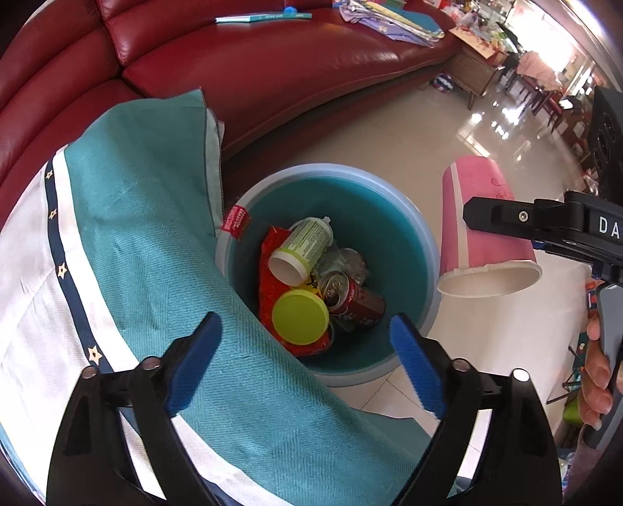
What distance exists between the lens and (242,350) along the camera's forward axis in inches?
5.39

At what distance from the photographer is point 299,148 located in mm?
614

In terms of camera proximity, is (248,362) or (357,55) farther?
(357,55)

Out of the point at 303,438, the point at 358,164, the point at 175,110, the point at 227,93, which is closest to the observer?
the point at 303,438

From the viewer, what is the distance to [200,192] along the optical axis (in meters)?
0.334

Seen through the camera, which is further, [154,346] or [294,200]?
[294,200]

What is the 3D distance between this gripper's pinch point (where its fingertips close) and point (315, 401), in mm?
59

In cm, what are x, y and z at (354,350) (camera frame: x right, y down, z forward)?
(6.2, 12.0, 27.6)

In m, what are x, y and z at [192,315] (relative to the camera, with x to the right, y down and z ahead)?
(-0.072, 0.040, 0.140)

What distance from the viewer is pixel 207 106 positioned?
323 mm

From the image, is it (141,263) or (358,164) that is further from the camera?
(358,164)

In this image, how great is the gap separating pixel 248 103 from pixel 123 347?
0.412 m

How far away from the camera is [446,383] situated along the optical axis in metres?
0.060

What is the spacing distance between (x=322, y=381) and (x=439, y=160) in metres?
1.075

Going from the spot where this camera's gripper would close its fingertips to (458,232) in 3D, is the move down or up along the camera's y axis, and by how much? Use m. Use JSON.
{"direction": "up", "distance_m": 0.047}

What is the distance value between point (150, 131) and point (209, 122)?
0.098 metres

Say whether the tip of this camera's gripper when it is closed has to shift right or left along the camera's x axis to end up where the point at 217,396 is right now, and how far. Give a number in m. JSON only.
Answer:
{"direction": "left", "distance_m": 0.054}

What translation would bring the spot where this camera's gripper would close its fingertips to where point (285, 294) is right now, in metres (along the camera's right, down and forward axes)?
(-0.022, 0.014, 0.148)

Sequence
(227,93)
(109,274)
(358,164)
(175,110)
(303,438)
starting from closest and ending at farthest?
(303,438) < (109,274) < (175,110) < (227,93) < (358,164)

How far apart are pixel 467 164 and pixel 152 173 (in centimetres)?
26.7

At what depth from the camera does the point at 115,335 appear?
0.128 meters

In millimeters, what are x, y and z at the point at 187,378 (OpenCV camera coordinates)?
(-41, 44, 69)

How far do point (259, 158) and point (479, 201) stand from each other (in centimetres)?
48.8

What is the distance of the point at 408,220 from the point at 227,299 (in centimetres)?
21.3

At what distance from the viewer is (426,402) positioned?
2.56 inches

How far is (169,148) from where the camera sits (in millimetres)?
292

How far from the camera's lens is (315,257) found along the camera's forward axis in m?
0.309
